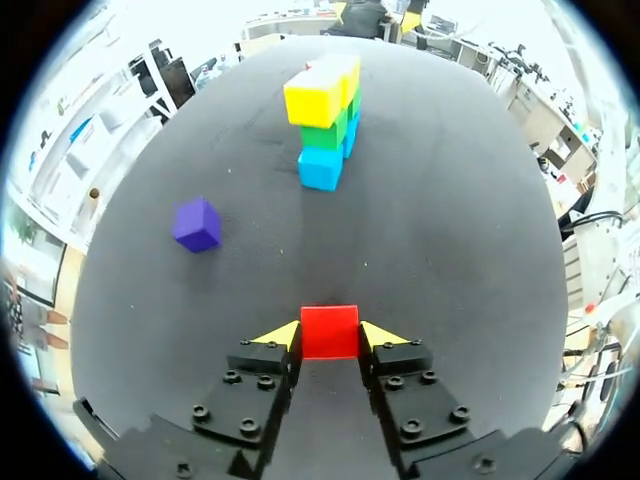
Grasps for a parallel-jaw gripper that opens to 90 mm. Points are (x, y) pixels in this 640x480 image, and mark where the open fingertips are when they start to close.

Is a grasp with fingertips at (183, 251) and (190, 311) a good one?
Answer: No

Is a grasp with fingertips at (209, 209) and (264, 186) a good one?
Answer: No

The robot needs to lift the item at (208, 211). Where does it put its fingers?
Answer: [[176, 271], [228, 191]]

